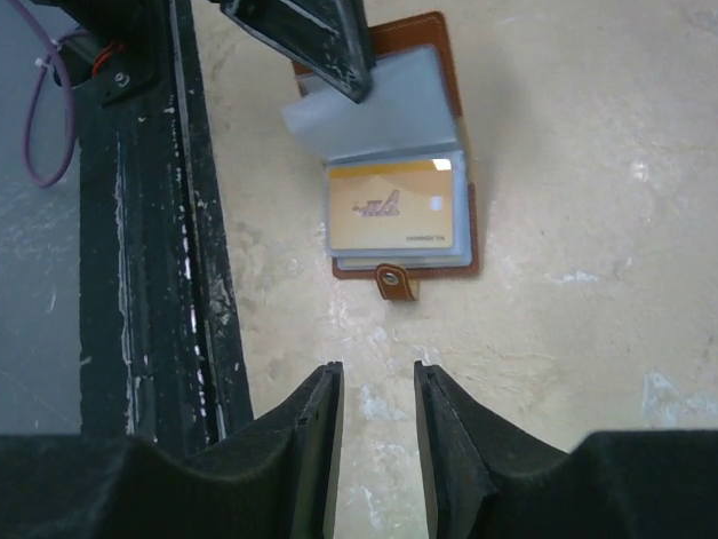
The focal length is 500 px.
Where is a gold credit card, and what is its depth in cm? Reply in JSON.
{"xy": [389, 196], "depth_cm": 31.8}
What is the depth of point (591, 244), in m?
0.302
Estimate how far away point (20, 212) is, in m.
0.489
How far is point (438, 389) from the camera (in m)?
0.120
